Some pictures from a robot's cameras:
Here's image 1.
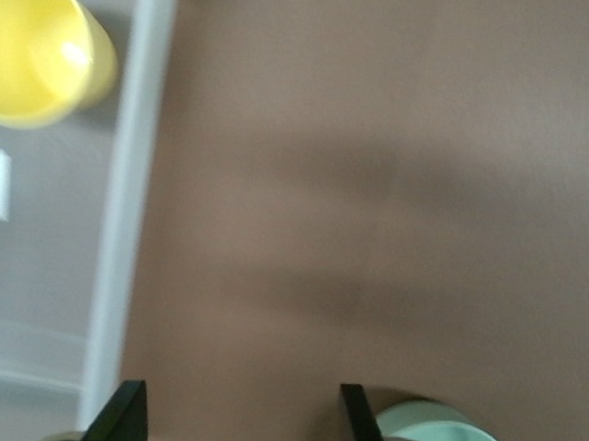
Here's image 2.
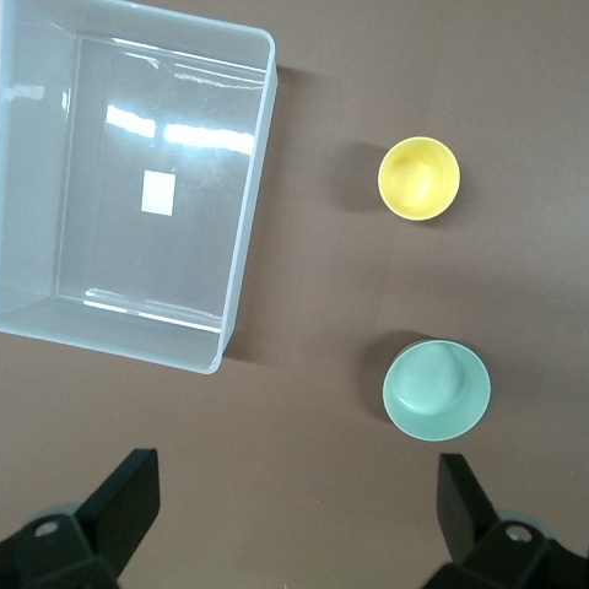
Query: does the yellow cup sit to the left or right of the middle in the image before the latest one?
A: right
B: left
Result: B
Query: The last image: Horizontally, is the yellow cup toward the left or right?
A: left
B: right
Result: B
